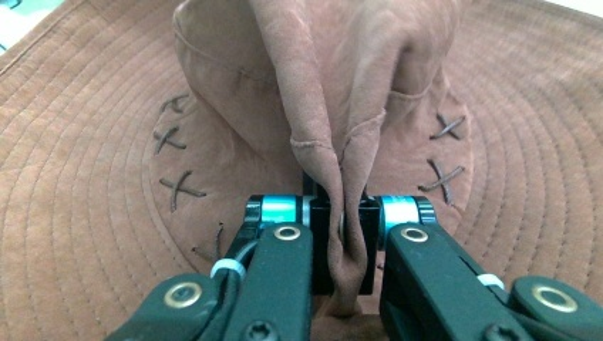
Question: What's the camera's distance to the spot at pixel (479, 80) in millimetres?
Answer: roughly 196 mm

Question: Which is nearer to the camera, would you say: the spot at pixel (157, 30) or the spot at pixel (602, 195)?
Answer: the spot at pixel (602, 195)

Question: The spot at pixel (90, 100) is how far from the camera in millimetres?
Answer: roughly 196 mm

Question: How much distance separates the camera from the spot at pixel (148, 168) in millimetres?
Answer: roughly 180 mm

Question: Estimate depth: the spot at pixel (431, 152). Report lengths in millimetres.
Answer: roughly 168 mm

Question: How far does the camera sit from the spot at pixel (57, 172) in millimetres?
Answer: roughly 175 mm

